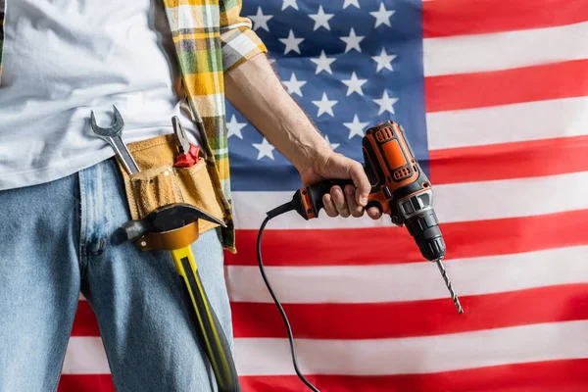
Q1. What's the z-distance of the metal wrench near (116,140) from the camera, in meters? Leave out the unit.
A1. 1.14

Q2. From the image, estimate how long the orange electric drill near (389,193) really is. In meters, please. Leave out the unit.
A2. 0.28

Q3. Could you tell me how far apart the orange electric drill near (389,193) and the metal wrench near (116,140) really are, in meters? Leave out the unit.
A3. 0.45

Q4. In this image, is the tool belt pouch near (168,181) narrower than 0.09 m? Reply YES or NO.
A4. NO.

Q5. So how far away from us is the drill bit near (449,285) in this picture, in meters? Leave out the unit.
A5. 1.43

